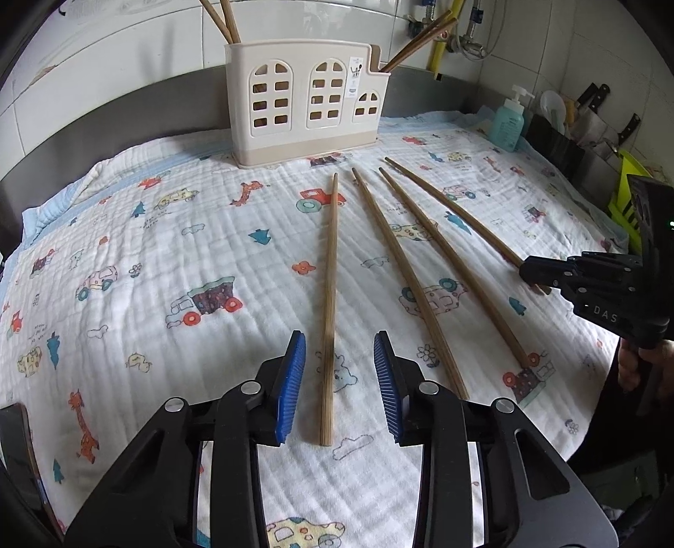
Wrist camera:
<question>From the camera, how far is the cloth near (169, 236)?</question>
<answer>18.3 cm</answer>
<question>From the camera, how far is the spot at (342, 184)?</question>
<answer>24.9 cm</answer>
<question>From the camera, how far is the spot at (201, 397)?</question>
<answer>11.3 cm</answer>
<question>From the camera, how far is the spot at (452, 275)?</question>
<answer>18.6 cm</answer>
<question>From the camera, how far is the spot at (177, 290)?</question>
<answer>15.3 cm</answer>
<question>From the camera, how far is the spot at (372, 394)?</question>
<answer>12.7 cm</answer>
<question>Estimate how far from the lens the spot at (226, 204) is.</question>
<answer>21.4 cm</answer>
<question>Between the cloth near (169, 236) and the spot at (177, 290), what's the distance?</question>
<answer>6.1 cm</answer>
